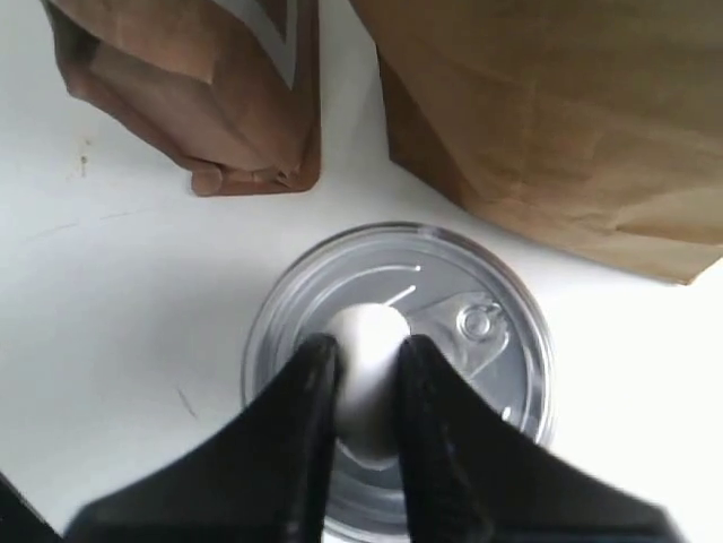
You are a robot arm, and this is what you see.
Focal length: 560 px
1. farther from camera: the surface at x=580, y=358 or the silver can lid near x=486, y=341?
The surface at x=580, y=358 is further away.
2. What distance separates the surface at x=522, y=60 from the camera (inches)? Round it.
Around 5 inches.
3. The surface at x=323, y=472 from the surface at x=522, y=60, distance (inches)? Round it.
Close to 4 inches.
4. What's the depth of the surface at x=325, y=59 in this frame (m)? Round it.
About 0.28 metres.
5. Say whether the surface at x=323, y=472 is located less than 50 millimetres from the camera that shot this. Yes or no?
No
